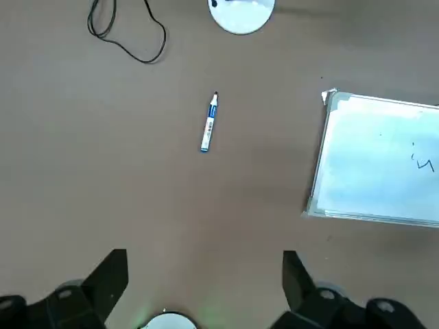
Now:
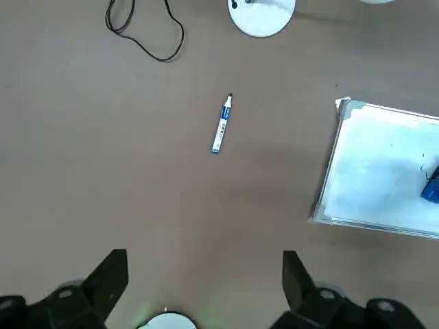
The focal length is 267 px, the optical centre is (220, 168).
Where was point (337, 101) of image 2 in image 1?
[324, 93]
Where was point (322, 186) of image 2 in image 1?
[313, 180]
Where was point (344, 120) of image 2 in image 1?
[331, 112]
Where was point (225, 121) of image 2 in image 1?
[212, 119]
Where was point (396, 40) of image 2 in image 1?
[379, 29]
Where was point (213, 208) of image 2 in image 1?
[206, 207]
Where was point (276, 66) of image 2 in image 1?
[260, 61]
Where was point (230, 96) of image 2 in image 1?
[215, 95]
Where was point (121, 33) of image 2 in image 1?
[104, 37]
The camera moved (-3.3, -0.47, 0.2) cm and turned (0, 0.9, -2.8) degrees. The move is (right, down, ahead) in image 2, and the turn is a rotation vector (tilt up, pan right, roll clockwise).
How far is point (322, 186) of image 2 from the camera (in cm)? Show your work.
Match in image 1: (313, 180)
Lens distortion: small
With the camera's turn undone = (313, 180) rotated by (0, -0.9, 2.8) degrees = (308, 184)
Disparity in x = 308 − 322 = -14 px
Pixels from centre = 308 − 220 = 88 px
Depth = (focal length × move right − pixels from centre × move ahead) ÷ disparity = (267 × (-3.3) − 88 × 0.2) ÷ (-14) = (-881.1 − 17.6) ÷ (-14) = -898.7 ÷ (-14) = 64.2 cm
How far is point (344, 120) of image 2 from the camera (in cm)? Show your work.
Match in image 1: (331, 112)
Lens distortion: small
With the camera's turn undone = (331, 112) rotated by (0, -0.9, 2.8) degrees = (329, 118)
Disparity in x = 329 − 344 = -15 px
Pixels from centre = 329 − 220 = 109 px
Depth = (focal length × move right − pixels from centre × move ahead) ÷ disparity = (267 × (-3.3) − 109 × 0.2) ÷ (-15) = (-881.1 − 21.8) ÷ (-15) = -902.9 ÷ (-15) = 60.2 cm
